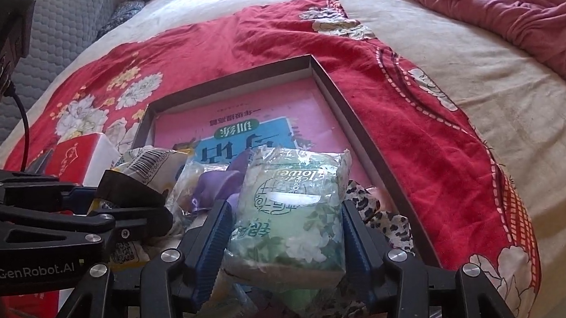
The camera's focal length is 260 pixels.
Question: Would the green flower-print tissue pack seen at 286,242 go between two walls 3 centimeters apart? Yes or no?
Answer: No.

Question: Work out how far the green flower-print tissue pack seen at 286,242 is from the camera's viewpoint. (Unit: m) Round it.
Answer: The camera is 0.09 meters from the green flower-print tissue pack seen at 286,242.

